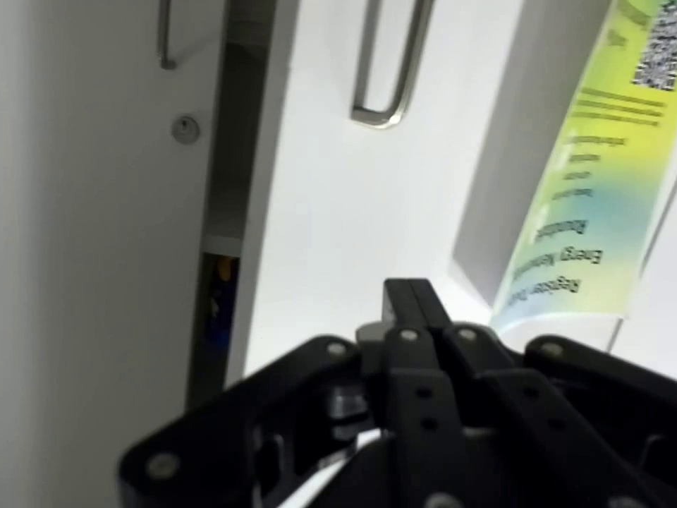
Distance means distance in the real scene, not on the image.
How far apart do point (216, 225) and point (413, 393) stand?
0.436 meters

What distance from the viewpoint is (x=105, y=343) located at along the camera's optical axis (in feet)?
1.687

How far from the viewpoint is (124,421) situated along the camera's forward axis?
546 millimetres

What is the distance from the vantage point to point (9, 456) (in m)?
0.562

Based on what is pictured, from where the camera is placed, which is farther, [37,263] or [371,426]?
[37,263]

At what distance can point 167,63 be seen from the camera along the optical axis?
1.358ft

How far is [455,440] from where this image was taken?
0.279 feet

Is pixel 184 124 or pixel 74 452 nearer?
pixel 184 124

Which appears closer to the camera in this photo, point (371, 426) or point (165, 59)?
point (371, 426)

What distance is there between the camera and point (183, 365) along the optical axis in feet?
1.720

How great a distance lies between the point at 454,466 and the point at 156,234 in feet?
1.446

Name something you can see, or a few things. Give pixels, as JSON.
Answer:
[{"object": "door", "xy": [336, 211]}]

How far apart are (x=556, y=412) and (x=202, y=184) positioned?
40.7 cm

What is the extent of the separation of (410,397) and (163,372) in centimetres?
48.2

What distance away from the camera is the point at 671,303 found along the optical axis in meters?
0.492

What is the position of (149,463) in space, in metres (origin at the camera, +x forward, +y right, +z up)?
(0.083, -0.031, -0.034)

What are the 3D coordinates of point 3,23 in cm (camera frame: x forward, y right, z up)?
(40.3, -27.0, 18.5)

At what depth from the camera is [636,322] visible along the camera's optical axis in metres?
0.497
